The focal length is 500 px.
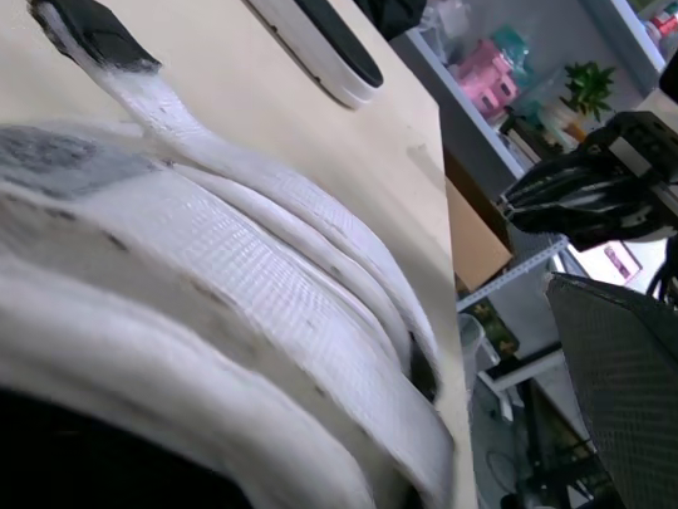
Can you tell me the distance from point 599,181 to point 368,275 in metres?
0.169

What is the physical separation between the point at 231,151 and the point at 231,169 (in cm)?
1.1

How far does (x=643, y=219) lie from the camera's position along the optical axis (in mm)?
225

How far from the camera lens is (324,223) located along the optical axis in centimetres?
8.9

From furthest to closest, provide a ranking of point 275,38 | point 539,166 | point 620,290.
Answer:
1. point 275,38
2. point 539,166
3. point 620,290

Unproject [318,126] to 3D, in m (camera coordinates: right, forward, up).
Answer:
(-0.013, 0.321, 0.083)

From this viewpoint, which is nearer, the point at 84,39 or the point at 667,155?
the point at 84,39

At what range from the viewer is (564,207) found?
202 millimetres

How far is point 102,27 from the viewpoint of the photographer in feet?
0.298

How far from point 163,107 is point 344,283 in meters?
0.053

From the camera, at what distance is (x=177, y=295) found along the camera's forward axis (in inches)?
2.26

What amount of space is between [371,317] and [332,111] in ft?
0.983

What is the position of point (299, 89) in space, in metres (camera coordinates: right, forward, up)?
(-0.027, 0.332, 0.111)

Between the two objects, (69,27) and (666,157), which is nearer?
(69,27)

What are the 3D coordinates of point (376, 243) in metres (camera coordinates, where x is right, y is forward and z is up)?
(0.007, 0.098, 0.002)

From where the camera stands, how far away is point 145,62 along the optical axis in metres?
0.100

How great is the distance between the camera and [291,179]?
9.5 cm

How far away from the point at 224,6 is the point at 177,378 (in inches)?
12.25

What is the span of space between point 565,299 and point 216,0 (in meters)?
0.294

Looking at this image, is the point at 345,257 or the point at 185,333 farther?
the point at 345,257

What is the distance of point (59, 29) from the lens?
8.5 centimetres

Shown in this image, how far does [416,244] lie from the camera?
33.8cm

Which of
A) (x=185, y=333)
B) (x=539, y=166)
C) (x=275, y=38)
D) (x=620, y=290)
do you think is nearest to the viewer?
(x=185, y=333)
